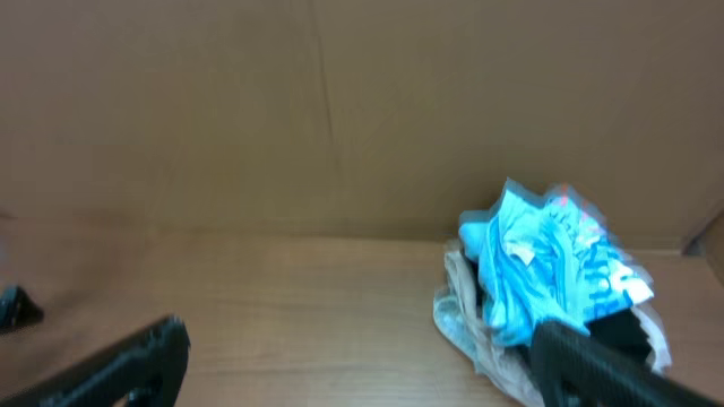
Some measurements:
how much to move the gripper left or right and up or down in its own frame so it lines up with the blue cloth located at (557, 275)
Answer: right by 245 mm, down by 201 mm
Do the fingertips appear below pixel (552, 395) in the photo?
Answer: no
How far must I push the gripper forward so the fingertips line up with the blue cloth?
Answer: about 306 mm
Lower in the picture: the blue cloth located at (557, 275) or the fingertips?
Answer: the fingertips
